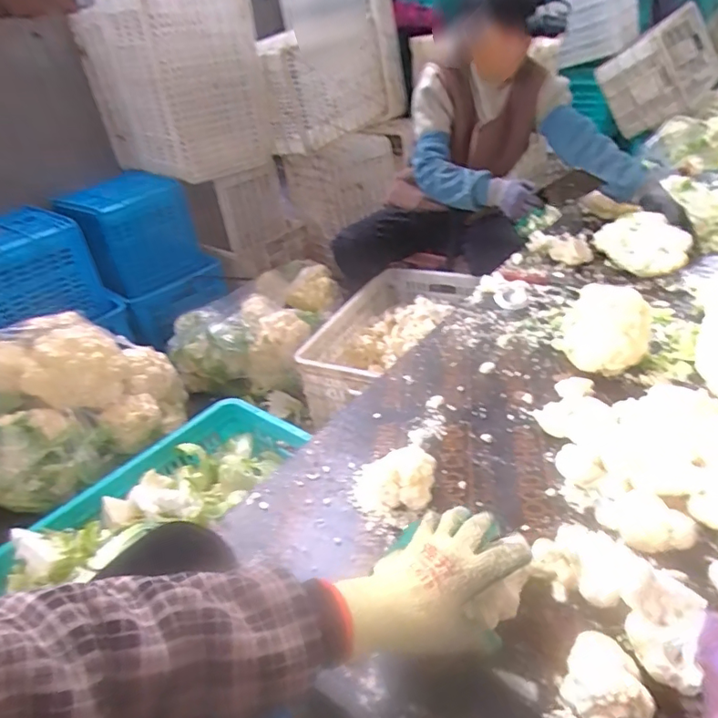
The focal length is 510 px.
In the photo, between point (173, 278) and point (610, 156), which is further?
point (173, 278)

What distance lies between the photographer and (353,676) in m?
0.480

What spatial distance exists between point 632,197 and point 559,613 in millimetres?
977

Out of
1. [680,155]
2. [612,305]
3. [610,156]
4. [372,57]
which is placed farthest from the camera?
[680,155]

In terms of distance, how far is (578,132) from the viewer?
4.040 ft

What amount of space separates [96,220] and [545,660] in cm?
185.2

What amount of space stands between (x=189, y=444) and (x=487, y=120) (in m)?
1.060

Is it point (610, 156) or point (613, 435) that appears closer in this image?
point (613, 435)

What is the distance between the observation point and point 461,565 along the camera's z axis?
454 millimetres

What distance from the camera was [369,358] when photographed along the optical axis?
54.76 inches

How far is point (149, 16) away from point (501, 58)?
4.000 ft

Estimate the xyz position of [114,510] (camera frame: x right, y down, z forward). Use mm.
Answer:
(-414, 257, 870)

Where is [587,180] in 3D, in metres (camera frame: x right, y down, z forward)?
(0.471, -0.368, 1.061)

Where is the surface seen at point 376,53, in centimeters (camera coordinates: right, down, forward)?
(6.3, -108.2, 181.9)

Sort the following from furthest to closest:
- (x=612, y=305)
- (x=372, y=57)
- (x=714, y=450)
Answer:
1. (x=372, y=57)
2. (x=612, y=305)
3. (x=714, y=450)

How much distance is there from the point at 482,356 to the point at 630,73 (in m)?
2.193

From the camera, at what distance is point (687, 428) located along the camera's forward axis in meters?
0.673

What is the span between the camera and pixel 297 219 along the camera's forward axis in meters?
2.001

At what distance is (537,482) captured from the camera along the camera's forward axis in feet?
2.143

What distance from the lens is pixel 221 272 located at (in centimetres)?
189.4

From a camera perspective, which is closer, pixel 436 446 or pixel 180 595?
pixel 180 595

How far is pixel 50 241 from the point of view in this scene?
5.281ft

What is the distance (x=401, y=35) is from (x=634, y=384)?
1842 mm
